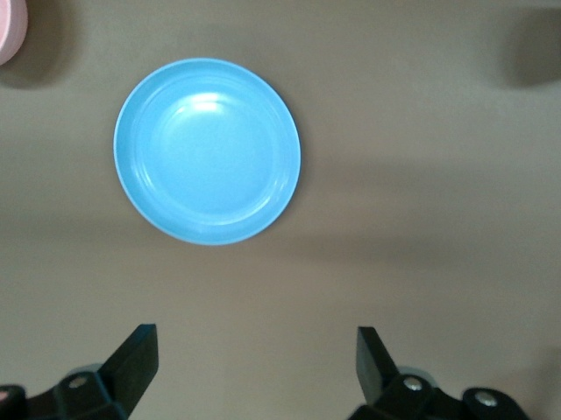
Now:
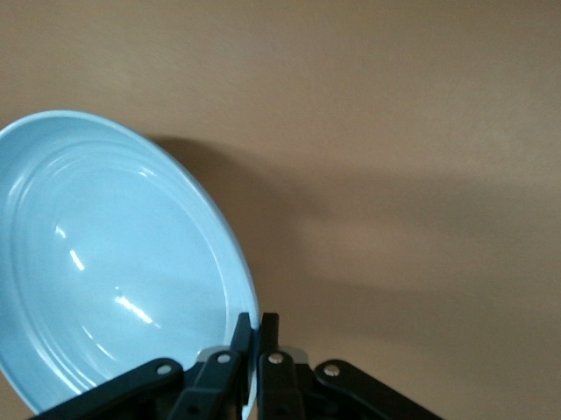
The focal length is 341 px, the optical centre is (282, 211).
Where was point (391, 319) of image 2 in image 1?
[343, 176]
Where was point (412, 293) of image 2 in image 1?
[353, 159]
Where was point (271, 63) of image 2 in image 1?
[261, 26]
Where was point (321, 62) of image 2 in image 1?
[289, 24]
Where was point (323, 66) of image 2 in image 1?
[290, 26]
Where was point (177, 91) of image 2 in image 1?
[208, 46]
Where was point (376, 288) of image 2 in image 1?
[332, 157]
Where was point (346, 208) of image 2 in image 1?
[311, 110]
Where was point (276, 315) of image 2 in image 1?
on the gripper
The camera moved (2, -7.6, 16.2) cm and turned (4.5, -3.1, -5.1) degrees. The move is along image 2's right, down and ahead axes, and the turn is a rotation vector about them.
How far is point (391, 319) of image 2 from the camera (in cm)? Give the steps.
Same point in image 1: (343, 176)
Lens distortion: small
Without the rotation = (343, 176) rotated by (-4.5, 3.1, 5.1) degrees = (364, 209)
Disparity in y = 209 - 319 = -110 px
Pixels from centre = 209 - 211 = -2 px
Depth = (focal length * move down - pixels from centre * move ahead) / disparity = (341 * (-7.6) - (-2) * 16.2) / (-110) = (-2591.6 - (-32.4)) / (-110) = -2559.2 / (-110) = 23.3 cm
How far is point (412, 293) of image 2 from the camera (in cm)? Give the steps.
Same point in image 1: (353, 159)
Lens distortion: small
Without the rotation = (353, 159) rotated by (-4.5, 3.1, 5.1) degrees = (375, 193)
Disparity in y = 193 - 293 = -100 px
Pixels from centre = 193 - 211 = -18 px
Depth = (focal length * move down - pixels from centre * move ahead) / disparity = (341 * (-7.6) - (-18) * 16.2) / (-100) = (-2591.6 - (-291.6)) / (-100) = -2300 / (-100) = 23.0 cm
